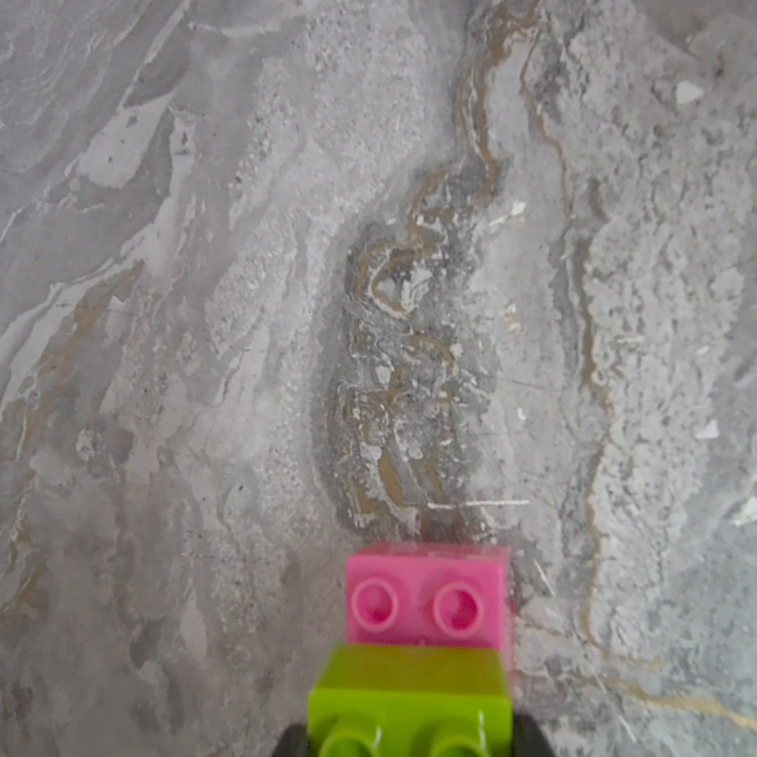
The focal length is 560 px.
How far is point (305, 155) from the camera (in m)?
0.157
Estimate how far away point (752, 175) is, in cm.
13.0
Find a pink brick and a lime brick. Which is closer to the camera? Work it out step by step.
Pink brick: at (426, 592), depth ≈ 10.4 cm
Lime brick: at (409, 711), depth ≈ 8.3 cm
Depths: 8.3 < 10.4
Closer: lime brick
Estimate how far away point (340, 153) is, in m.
0.155
